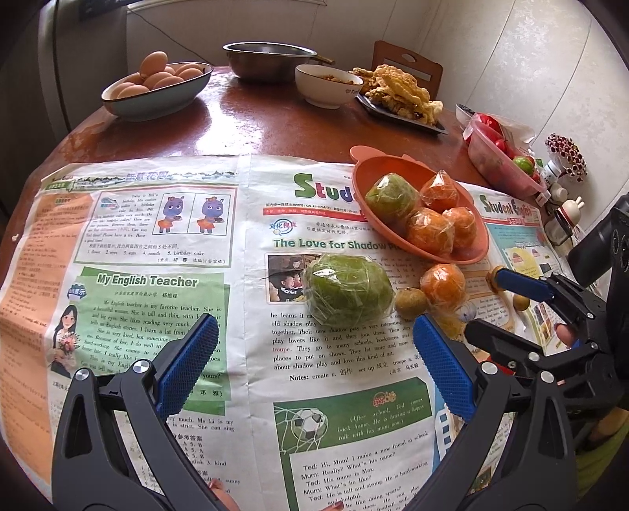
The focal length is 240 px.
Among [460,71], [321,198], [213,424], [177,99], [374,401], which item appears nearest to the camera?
[213,424]

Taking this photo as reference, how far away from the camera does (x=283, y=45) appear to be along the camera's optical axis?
0.401 metres

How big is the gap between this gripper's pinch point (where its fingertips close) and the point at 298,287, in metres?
0.033

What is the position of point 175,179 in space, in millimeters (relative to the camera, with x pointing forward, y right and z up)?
(185, -125, 65)

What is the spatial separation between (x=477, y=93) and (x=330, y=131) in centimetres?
103.8

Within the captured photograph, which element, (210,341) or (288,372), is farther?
(288,372)

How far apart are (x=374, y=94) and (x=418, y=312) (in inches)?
17.36

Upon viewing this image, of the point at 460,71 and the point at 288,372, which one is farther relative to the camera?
the point at 460,71

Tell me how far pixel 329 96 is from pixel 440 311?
331 millimetres

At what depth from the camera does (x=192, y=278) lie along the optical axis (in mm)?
146

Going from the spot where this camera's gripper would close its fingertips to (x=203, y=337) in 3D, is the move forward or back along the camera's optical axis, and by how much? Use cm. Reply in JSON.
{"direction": "back", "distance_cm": 3.7}

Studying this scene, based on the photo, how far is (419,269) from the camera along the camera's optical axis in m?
0.193

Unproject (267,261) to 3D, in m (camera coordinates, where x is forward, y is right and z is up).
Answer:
(0.166, -0.033, -0.007)

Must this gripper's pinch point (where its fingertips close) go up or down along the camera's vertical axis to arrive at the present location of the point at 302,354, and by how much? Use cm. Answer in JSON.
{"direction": "down", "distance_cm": 2.6}

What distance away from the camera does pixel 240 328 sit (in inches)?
5.34

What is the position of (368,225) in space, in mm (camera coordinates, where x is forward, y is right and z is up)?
(208, 47, 23)

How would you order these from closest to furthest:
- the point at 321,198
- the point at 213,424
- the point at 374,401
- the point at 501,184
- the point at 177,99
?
the point at 213,424
the point at 374,401
the point at 321,198
the point at 177,99
the point at 501,184

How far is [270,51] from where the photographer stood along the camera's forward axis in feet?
1.312

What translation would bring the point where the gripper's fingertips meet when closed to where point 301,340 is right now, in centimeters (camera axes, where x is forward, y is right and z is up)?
(0.9, -0.7, -1.9)

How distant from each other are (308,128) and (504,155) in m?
0.321

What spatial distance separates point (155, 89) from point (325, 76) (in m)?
0.294

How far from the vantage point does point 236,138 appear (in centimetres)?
24.7

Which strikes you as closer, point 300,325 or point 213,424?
point 213,424

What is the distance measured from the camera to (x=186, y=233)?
163mm

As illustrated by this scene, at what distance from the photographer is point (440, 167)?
0.326 meters

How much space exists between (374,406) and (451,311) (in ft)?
0.278

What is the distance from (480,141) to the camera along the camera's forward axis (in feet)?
1.079
